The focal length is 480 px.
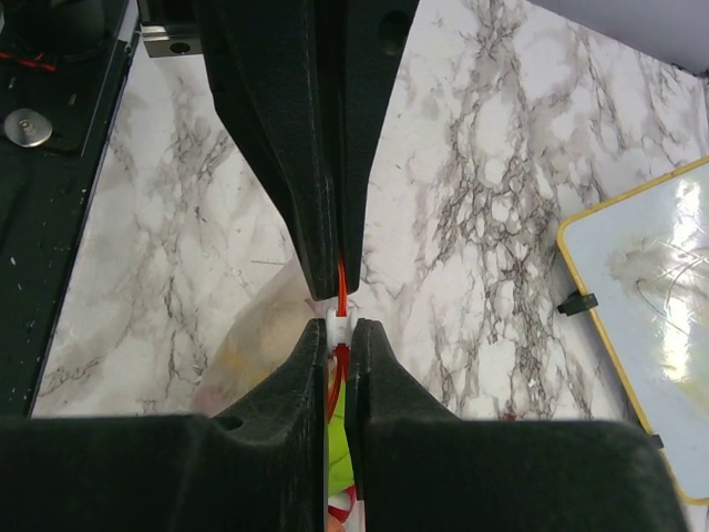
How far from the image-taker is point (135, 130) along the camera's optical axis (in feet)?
1.25

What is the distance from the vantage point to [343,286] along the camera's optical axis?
0.15 m

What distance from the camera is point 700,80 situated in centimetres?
66.7

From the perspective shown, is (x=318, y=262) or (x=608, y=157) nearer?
(x=318, y=262)

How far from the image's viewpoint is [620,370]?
451 millimetres

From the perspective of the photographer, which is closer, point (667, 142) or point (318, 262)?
point (318, 262)

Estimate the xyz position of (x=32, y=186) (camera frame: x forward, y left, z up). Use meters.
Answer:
(0.346, 0.229, 0.056)

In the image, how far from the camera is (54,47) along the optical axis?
35.7cm

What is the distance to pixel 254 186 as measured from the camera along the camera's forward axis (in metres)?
0.40

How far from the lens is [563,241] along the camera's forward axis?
0.47 metres

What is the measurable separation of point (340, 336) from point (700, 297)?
1.438ft

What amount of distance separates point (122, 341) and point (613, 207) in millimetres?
438

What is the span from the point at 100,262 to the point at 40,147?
0.09m

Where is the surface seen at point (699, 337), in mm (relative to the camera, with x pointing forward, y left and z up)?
(428, -318, -66)

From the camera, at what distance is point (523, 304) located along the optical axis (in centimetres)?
46.6

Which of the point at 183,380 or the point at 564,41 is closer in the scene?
the point at 183,380

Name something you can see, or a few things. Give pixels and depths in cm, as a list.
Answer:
- white zipper slider (337, 327): 13.4 cm

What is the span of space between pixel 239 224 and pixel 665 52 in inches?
26.76
